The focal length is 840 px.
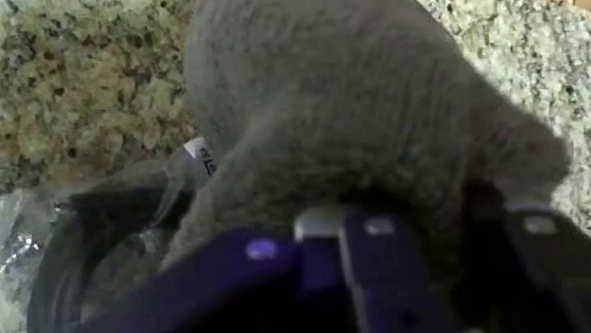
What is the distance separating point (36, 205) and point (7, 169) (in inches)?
0.96

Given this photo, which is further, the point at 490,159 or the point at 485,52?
the point at 485,52

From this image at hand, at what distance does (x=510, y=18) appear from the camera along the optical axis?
22.97 inches

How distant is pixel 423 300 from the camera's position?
109 millimetres

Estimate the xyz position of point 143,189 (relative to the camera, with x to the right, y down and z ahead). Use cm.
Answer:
(-7.7, 1.1, 42.4)

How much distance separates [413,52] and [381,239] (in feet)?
0.182

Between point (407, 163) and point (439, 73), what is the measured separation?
0.023 meters

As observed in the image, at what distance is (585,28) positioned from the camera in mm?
614

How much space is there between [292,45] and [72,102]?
28.8 centimetres

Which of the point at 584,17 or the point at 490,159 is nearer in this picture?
the point at 490,159

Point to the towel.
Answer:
[332, 70]

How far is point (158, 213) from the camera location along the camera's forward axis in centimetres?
42.8

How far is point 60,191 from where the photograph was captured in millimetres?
423

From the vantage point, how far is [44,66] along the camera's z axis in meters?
0.436

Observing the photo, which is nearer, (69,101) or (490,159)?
(490,159)

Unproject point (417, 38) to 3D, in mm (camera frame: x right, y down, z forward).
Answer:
(25, -27, 175)

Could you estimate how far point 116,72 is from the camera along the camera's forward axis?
0.453 meters

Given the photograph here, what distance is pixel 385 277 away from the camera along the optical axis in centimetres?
11.6
